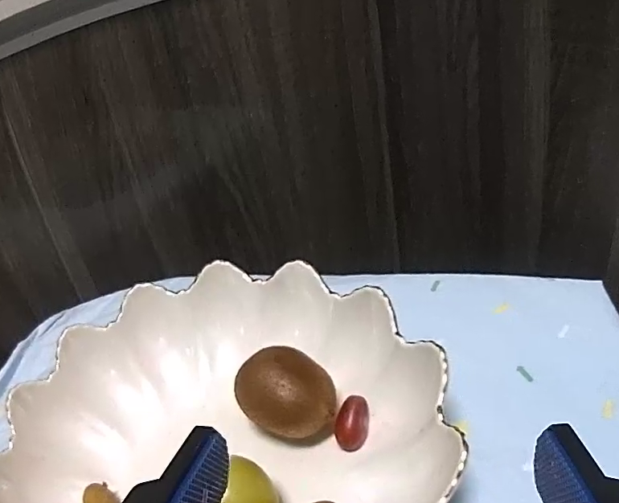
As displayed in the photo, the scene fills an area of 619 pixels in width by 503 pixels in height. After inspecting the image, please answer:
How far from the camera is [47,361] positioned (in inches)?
15.92

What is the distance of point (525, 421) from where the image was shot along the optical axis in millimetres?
274

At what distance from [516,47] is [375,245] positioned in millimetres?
391

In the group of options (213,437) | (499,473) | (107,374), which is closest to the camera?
(213,437)

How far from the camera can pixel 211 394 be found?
0.34m

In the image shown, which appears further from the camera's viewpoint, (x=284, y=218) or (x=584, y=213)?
(x=284, y=218)

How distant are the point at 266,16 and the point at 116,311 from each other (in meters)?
0.35

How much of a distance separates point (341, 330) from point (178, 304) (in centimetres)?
12.3

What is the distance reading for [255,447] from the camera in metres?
0.29

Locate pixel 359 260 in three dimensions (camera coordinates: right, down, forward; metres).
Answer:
(0.074, 0.014, 0.728)

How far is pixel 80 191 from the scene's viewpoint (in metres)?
0.50

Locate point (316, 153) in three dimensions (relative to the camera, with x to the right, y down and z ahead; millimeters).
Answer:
(7, -123, 619)

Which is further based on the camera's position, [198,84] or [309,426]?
[198,84]

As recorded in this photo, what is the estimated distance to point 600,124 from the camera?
13.42 inches

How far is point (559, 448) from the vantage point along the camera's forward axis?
0.300ft

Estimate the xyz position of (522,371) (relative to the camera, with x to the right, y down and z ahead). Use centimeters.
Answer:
(14.5, 8.1, 30.8)

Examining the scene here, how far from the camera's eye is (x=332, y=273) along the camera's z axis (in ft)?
2.34

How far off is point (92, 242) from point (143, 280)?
8.2 centimetres

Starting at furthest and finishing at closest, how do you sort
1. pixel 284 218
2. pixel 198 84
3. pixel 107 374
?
pixel 284 218 > pixel 198 84 > pixel 107 374

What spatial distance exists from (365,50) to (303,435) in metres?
0.48

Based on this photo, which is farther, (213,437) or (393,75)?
(393,75)

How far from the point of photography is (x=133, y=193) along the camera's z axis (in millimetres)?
533

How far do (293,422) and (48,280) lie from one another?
39.2 cm
